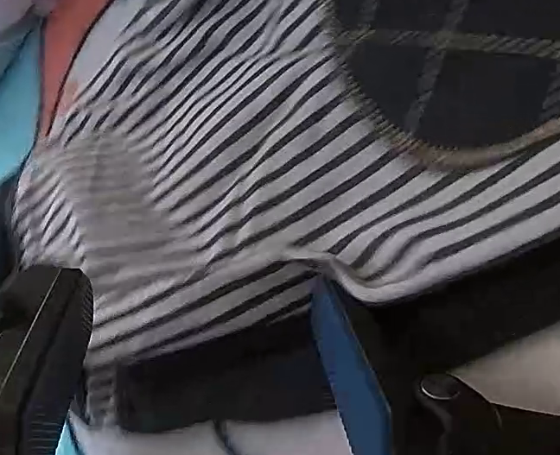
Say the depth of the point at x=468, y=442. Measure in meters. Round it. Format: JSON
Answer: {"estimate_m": 0.07}
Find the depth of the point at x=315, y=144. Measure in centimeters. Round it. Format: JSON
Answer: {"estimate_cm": 13}
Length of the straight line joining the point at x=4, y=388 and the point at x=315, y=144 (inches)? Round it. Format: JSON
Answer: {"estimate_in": 4}
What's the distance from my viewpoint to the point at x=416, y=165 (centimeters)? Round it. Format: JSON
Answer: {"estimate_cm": 11}
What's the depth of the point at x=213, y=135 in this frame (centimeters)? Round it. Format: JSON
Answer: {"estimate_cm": 17}
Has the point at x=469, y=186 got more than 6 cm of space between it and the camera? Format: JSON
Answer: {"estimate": true}
